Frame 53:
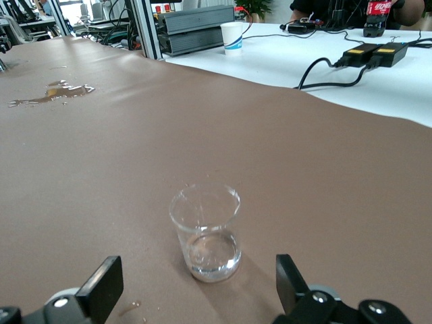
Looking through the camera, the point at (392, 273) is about 184 millimeters away.
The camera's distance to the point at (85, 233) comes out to 246 millimeters.
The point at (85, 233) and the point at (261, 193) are 175 millimeters apart.
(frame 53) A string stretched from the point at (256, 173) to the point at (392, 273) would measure 152 millimeters.
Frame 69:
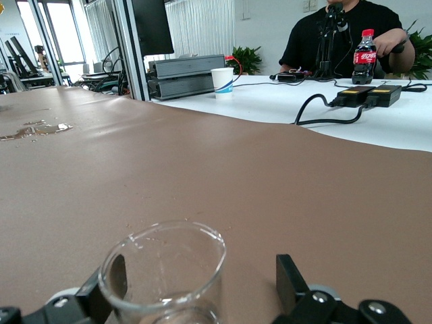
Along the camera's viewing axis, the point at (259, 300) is 147 millimeters out.
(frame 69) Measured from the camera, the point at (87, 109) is 757 millimeters away.
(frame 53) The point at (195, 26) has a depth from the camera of 856 millimeters.
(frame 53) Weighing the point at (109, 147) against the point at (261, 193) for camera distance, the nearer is the point at (261, 193).
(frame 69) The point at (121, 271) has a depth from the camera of 149 millimeters.
